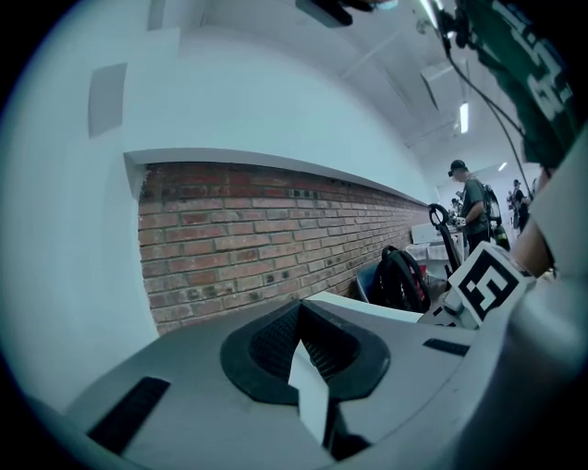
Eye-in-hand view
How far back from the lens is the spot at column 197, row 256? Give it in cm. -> 47.6
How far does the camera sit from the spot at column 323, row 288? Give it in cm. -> 74.2
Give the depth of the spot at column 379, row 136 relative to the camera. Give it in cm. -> 129.6
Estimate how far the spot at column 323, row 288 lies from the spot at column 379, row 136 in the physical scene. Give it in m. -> 1.799
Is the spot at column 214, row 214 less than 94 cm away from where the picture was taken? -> yes
